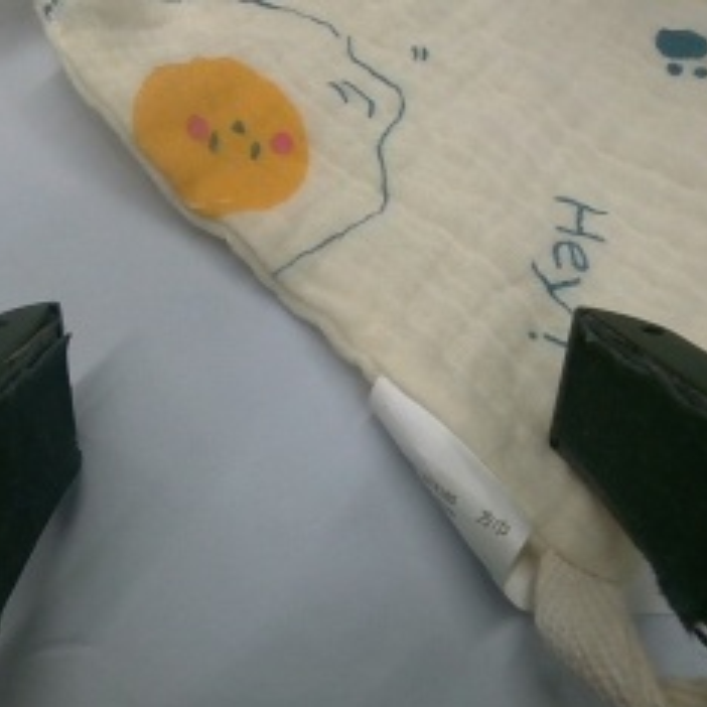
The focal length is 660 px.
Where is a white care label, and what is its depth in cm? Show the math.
Position in the image: (448, 490)
Endpoints: (385, 378), (531, 579)
Apparent size = √((531 - 385)² + (579 - 378)²) = 248 px
Actual size ≈ 3.7 cm
Depth = focal length × actual size / apparent size = 660 × 3.7 / 248 = 9.8 cm
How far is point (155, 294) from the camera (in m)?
0.116
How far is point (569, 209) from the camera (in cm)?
12.5
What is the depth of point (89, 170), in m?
0.127
